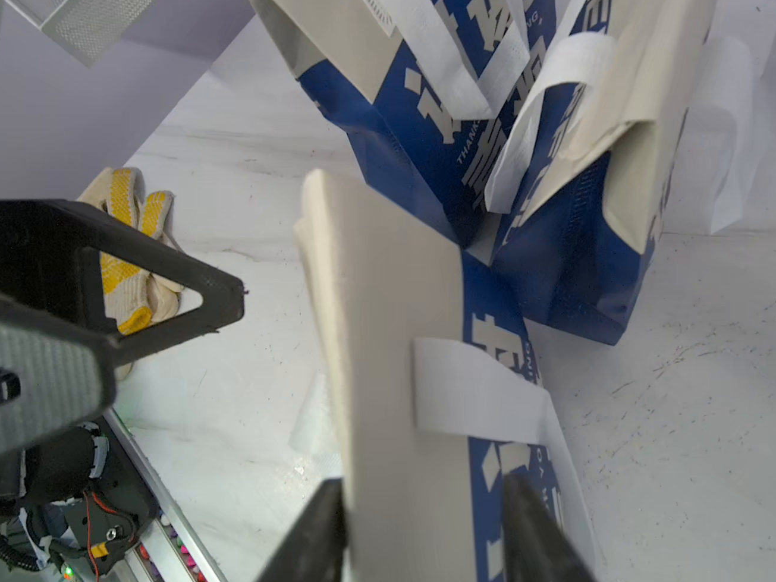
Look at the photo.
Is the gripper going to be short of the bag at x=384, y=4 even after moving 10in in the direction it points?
No.

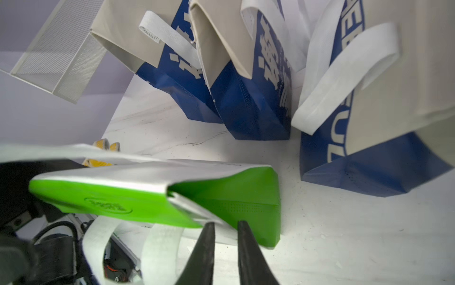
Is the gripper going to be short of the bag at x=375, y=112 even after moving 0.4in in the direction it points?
Yes.

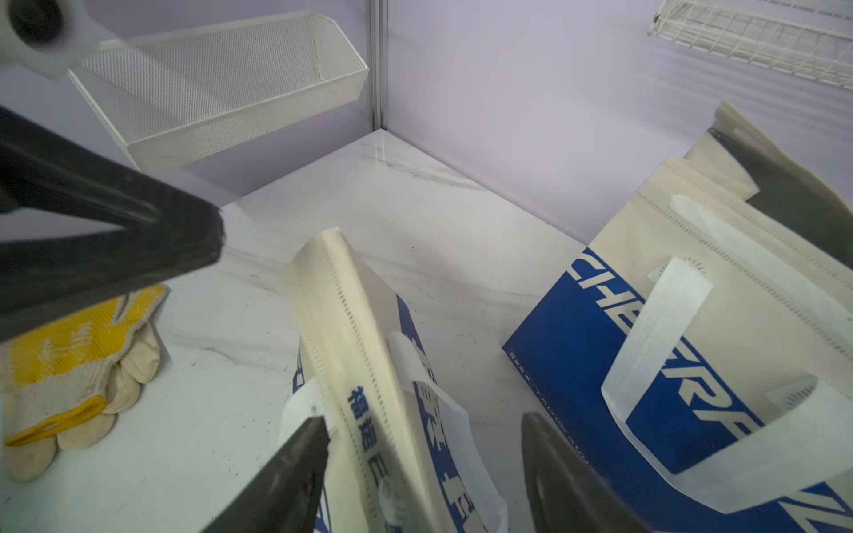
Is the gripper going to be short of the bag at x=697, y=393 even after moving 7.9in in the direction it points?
No.

